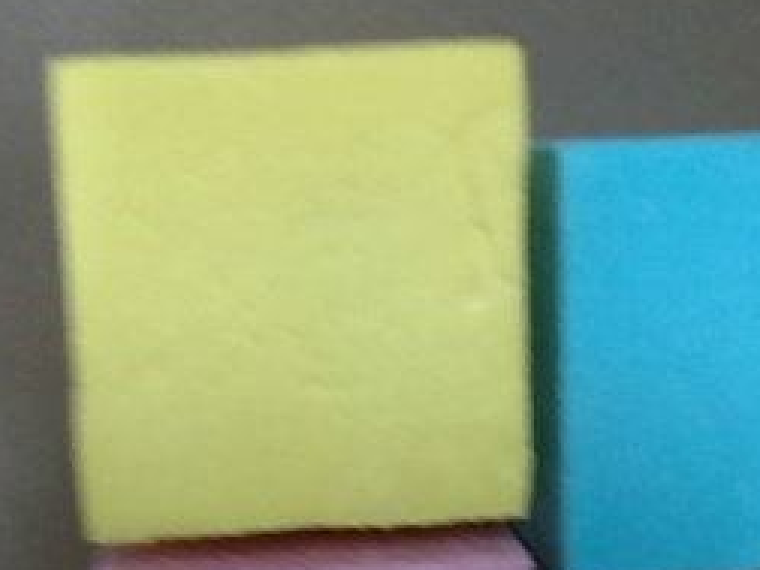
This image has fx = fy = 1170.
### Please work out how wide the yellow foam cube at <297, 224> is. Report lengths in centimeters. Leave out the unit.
5.7

